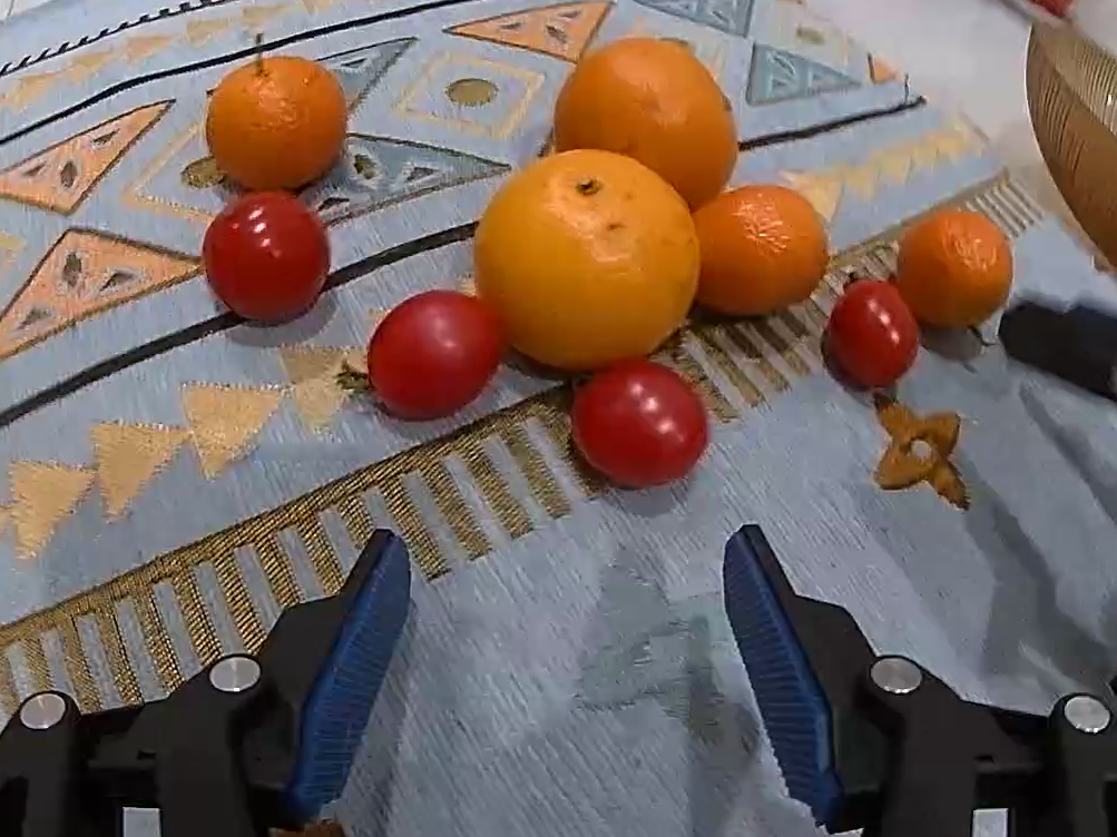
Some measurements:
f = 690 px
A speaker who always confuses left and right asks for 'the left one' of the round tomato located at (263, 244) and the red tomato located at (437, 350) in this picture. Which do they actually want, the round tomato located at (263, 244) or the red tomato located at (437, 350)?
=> the red tomato
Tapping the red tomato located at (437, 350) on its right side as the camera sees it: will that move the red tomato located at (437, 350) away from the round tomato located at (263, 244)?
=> no
